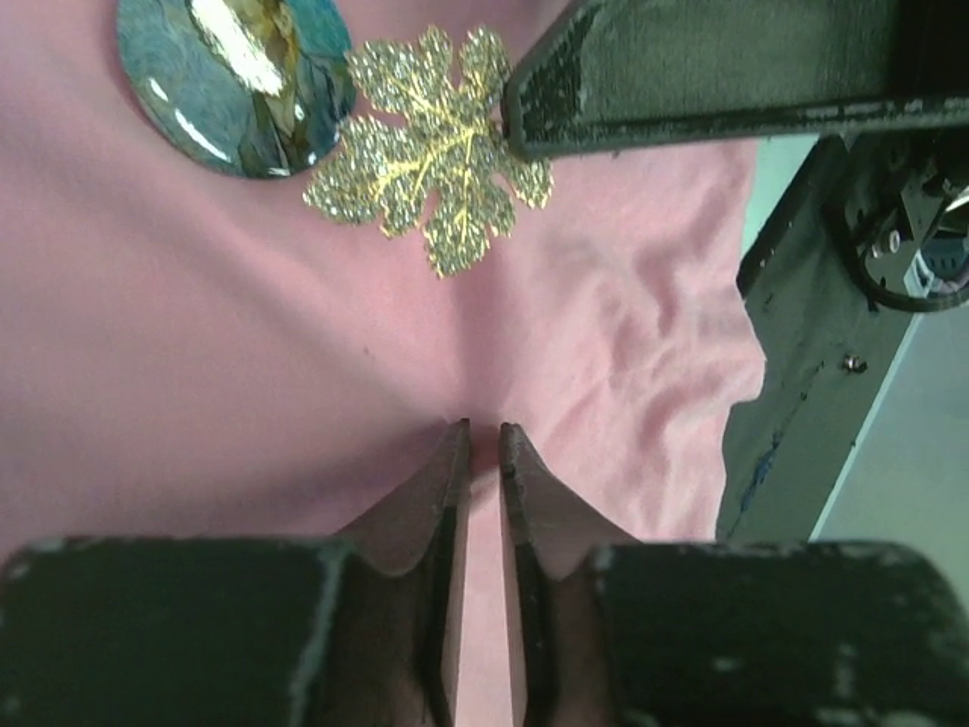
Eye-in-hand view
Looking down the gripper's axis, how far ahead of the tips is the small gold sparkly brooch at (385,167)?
~0.6 centimeters.
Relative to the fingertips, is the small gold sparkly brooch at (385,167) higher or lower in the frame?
Higher.
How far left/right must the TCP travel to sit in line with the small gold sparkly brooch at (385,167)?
Left by 1.5 centimeters.
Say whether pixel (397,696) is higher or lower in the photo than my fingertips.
Lower.
